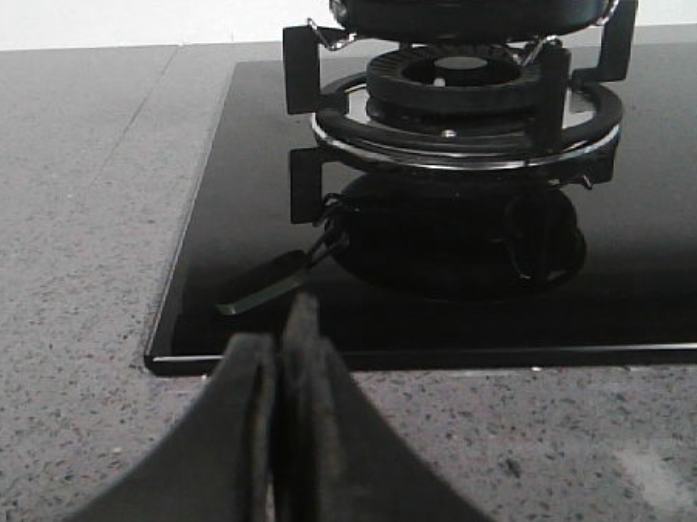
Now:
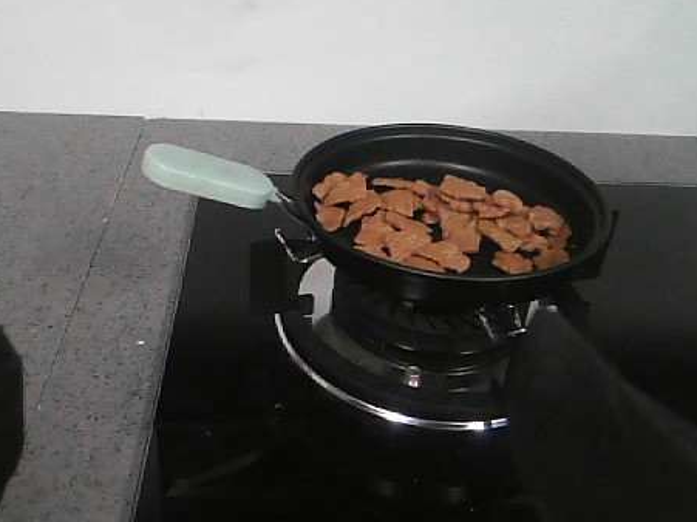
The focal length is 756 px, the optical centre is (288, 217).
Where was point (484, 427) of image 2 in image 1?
[522, 165]
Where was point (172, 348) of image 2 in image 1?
[215, 149]
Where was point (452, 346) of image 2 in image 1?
[483, 105]
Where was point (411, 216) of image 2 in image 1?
hidden
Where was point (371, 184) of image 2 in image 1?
hidden
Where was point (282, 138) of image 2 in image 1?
hidden
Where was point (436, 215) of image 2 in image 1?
hidden
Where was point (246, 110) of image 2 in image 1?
[274, 30]
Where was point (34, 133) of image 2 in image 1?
[77, 58]
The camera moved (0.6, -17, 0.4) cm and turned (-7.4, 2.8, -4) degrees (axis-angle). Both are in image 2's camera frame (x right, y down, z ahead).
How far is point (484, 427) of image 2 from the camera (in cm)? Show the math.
In image 1: (522, 165)
Lens distortion: small
Without the rotation = (522, 165) rotated by (7.4, -2.8, 4) degrees = (492, 82)
Disparity in y = 82 - 427 = -345 px
Pixels from centre = 82 - 217 = -135 px
Depth = (focal length · move down - pixels from centre · move ahead) / disparity = (756 · (-17) - (-135) · 0.4) / (-345) = (-12852 - (-54)) / (-345) = -12798 / (-345) = 37.1 cm
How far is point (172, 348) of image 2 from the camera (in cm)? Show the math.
In image 1: (215, 149)
Lens distortion: small
Without the rotation = (215, 149) rotated by (7.4, -2.8, 4) degrees = (184, 42)
Disparity in y = 42 - 348 = -306 px
Pixels from centre = 42 - 217 = -175 px
Depth = (focal length · move down - pixels from centre · move ahead) / disparity = (756 · (-17) - (-175) · 0.4) / (-306) = (-12852 - (-70)) / (-306) = -12782 / (-306) = 41.8 cm
